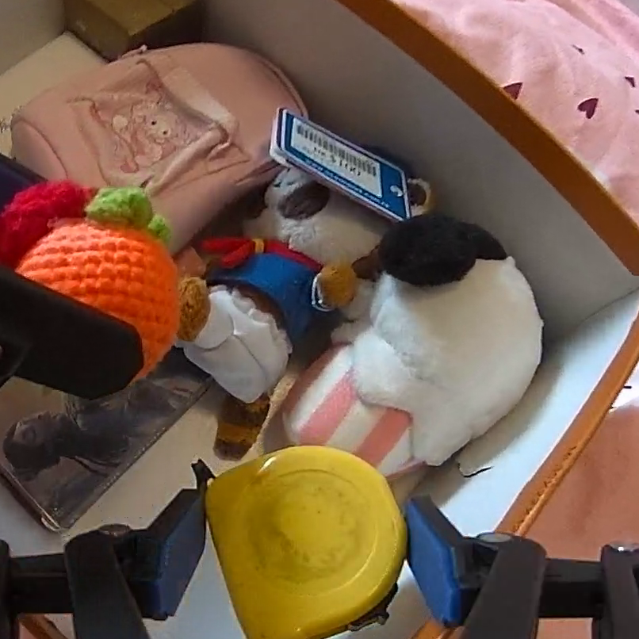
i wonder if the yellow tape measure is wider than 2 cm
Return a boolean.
true
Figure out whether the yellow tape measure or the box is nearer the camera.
the yellow tape measure
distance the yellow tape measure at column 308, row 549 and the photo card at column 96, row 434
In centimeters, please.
about 12.1 cm
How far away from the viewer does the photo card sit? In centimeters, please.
about 21.9 cm
